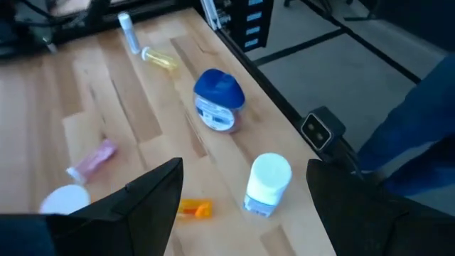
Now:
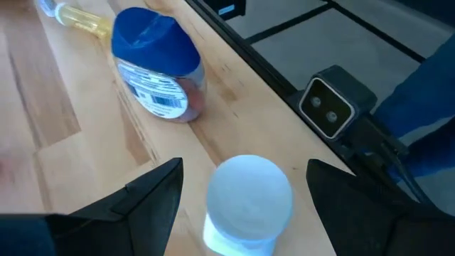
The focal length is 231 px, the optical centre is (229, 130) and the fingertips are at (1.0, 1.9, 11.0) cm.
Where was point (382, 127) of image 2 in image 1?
[348, 145]
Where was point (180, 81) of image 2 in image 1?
[233, 111]
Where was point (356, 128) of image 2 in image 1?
[334, 145]
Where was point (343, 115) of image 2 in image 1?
[325, 136]
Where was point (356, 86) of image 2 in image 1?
[334, 120]
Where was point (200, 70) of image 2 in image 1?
[244, 104]
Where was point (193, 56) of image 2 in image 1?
[242, 98]
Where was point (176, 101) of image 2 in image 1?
[227, 121]
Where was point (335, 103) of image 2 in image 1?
[321, 129]
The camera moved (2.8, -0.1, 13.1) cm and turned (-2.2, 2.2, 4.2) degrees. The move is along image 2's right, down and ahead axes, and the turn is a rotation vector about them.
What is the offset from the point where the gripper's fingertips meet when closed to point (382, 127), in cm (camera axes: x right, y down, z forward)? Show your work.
Match in image 1: (348, 145)
Lens distortion: small
Corrected for the turn = (348, 145) rotated by (2.2, -2.2, -4.2) degrees = (337, 128)
Parallax in x = 337 - 382 = -45 px
Pixels from centre = 337 - 229 = 108 px
Depth = (focal length × move right - pixels from centre × move ahead) / parallax = (231 × 2.8 - 108 × 13.1) / (-45) = (646.8 - 1414.8) / (-45) = -768 / (-45) = 17.1 cm
Right of the camera = (x - centre x) × depth / focal length = (382 - 229) × 17.1 / 231 = 11.3 cm
Down from the camera = (y - centre y) × depth / focal length = (127 - 130) × 17.1 / 231 = -0.2 cm
Offset = (right, down, depth) - fingertips = (11.3, -0.2, 17.1) - (1.0, 1.9, 11.0) = (10.3, -2.1, 6.1) cm
If I closed now, would that point be between the fingertips? no
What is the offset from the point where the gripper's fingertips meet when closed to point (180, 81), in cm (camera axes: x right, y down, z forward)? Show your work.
Match in image 1: (233, 111)
Lens distortion: small
Corrected for the turn = (233, 111) rotated by (2.2, -2.2, -4.2) degrees = (222, 102)
Parallax in x = 222 - 180 = 42 px
Pixels from centre = 222 - 229 = -7 px
Depth = (focal length × move right - pixels from centre × move ahead) / parallax = (231 × 2.8 - (-7) × 13.1) / 42 = (646.8 - (-91.7)) / 42 = 738.5 / 42 = 17.6 cm
Right of the camera = (x - centre x) × depth / focal length = (180 - 229) × 17.6 / 231 = -3.7 cm
Down from the camera = (y - centre y) × depth / focal length = (81 - 130) × 17.6 / 231 = -3.7 cm
Offset = (right, down, depth) - fingertips = (-3.7, -3.7, 17.6) - (1.0, 1.9, 11.0) = (-4.7, -5.6, 6.6) cm
If I closed now, would that point be between the fingertips? no
